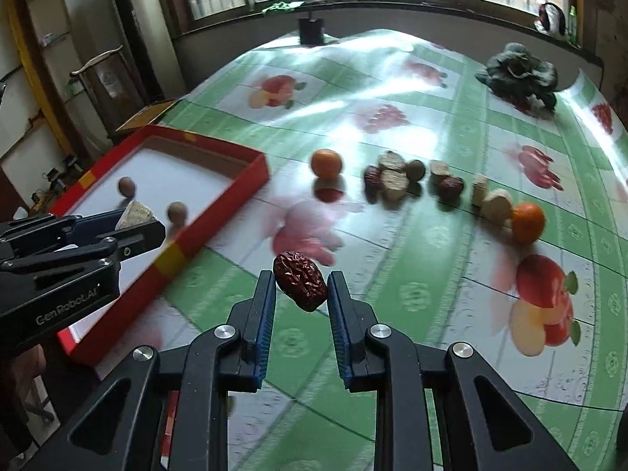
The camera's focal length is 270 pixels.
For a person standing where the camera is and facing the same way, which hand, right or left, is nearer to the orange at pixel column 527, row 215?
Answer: Right.
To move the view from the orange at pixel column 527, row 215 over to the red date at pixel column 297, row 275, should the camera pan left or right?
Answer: Left.
